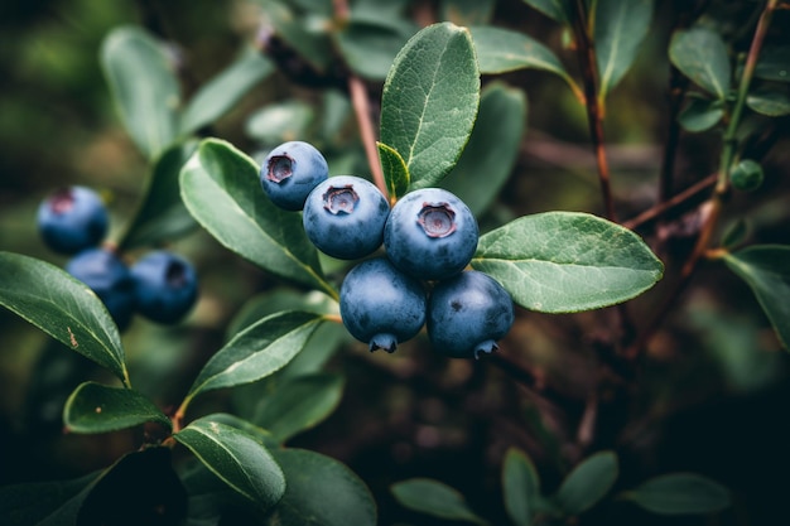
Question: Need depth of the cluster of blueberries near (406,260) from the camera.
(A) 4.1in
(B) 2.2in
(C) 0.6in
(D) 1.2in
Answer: (A)

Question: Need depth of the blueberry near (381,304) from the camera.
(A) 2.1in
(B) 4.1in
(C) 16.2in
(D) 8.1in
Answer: (B)

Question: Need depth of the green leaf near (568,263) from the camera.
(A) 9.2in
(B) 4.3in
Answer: (B)

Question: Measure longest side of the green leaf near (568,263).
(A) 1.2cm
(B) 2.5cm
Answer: (B)

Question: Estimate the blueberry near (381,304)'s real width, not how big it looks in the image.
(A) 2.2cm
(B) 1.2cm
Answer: (B)

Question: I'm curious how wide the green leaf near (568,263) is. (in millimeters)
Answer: 13mm.

